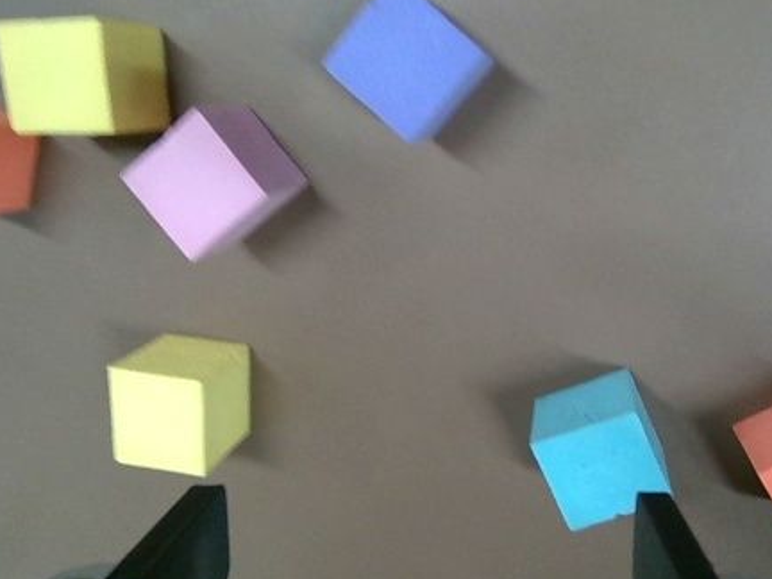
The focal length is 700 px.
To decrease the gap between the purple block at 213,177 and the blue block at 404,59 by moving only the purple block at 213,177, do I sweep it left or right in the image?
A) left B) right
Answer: B
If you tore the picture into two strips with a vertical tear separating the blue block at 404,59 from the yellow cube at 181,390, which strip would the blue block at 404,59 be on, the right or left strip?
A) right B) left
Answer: A
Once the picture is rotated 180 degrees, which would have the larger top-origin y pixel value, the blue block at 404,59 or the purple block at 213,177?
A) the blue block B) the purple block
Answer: A
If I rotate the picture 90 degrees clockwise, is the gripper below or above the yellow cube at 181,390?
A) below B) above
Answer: A
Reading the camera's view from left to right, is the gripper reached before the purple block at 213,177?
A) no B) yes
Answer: A
